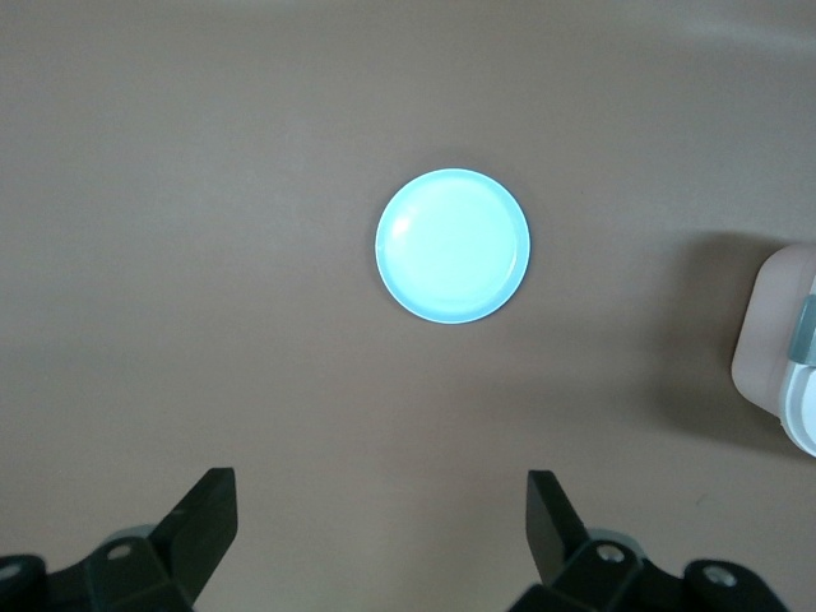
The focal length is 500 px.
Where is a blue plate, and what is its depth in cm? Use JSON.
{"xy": [453, 246], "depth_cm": 60.8}
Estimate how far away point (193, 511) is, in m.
0.123
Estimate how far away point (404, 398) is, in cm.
64.0
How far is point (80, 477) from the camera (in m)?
0.682
